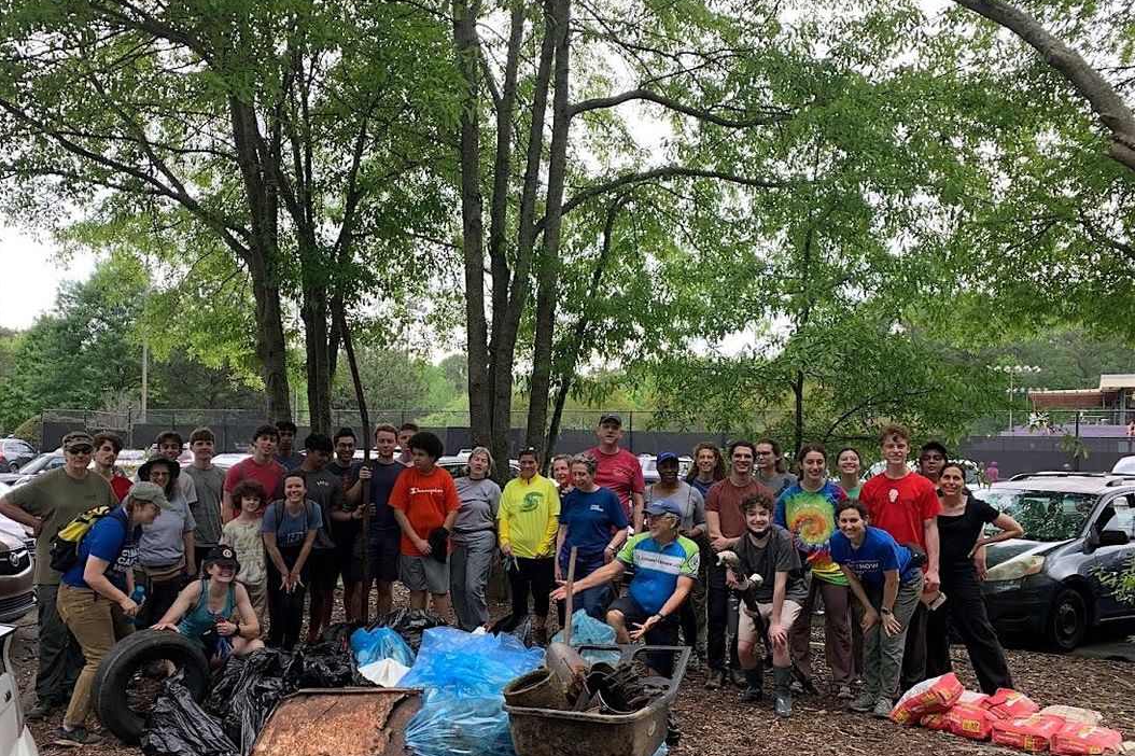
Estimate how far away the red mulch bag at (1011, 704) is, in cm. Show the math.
Edges: (984, 705), (1039, 706)
Actual span ≈ 35.6 cm
Apparent span = √((1039 − 984)² + (706 − 705)²) = 55 px
Focal length ≈ 940 px
Distance = focal length × actual span / apparent span = 940 × 35.6 / 55 = 608.4 cm
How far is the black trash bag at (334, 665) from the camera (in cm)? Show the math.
Edges: (300, 679), (360, 679)
Actual span ≈ 39.1 cm
Apparent span = 360 − 300 = 60 px
Distance = focal length × actual span / apparent span = 940 × 39.1 / 60 = 612.6 cm
